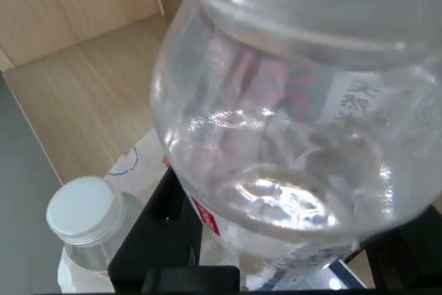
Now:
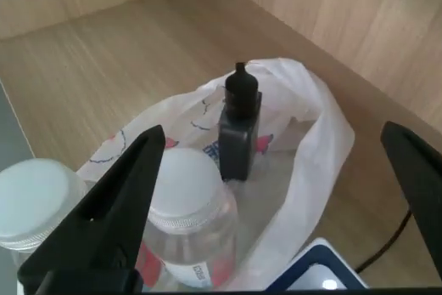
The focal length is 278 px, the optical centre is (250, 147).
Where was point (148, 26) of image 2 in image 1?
[150, 46]
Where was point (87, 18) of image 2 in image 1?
[93, 40]
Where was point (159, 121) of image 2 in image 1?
hidden
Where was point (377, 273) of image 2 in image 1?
[364, 261]
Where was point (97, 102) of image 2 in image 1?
[107, 119]
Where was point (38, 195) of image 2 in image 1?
[90, 203]
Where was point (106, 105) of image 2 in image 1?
[116, 122]
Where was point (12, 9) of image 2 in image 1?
[26, 38]
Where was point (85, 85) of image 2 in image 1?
[95, 104]
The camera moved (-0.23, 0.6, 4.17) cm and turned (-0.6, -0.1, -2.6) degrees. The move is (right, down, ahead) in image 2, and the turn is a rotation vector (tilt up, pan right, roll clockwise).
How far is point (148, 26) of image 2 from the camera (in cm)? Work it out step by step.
In image 1: (150, 46)
Lens distortion: small
Without the rotation = (150, 46) rotated by (0.6, 0.1, 2.6) degrees = (155, 38)
Parallax in y = 38 - 26 = 12 px
Pixels from centre = 38 - 147 = -109 px
Depth = (focal length · move down - pixels from centre · move ahead) / parallax = (278 · 0.6 - (-109) · 4.17) / 12 = (166.8 - (-454.53)) / 12 = 621.33 / 12 = 51.8 cm
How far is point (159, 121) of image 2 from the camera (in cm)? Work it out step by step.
In image 1: hidden, so can't triangulate
Depth by eye ≈ 33.9 cm
